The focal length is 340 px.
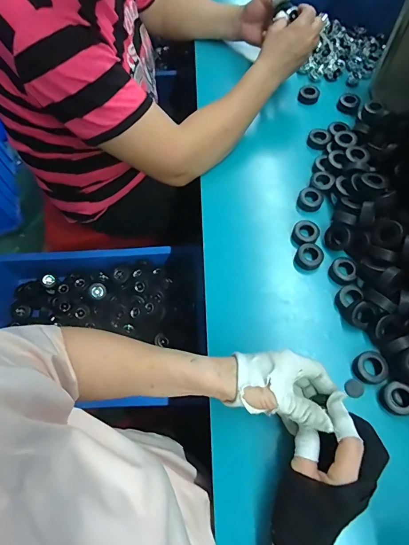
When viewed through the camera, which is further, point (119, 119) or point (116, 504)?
point (119, 119)

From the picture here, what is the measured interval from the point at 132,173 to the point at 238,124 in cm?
25.7

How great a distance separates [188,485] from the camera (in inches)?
15.38

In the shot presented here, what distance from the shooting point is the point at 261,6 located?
0.618 metres

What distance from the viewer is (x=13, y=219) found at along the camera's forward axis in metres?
1.377

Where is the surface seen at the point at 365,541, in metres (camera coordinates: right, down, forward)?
(0.171, 0.285, 0.362)

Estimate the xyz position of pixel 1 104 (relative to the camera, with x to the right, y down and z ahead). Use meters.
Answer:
(-0.308, -0.255, 0.519)

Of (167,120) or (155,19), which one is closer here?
(167,120)

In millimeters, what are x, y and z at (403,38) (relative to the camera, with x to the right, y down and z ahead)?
(322, -379, 552)

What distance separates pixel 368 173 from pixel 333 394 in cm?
31.1

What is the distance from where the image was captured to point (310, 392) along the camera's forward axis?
38.7cm

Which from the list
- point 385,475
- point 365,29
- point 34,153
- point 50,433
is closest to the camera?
point 50,433

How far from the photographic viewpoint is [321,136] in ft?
1.905

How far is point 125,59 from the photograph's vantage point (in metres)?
0.513

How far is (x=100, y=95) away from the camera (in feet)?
1.459

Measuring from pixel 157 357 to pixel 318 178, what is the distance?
0.377 metres

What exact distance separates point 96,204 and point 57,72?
326 mm

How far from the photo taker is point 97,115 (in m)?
0.447

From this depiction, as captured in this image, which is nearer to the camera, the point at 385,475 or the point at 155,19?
the point at 385,475

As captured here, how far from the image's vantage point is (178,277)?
0.744 m

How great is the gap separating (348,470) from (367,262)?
262mm

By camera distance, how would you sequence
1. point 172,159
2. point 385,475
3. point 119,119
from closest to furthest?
point 385,475, point 119,119, point 172,159

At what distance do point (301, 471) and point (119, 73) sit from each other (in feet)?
1.647
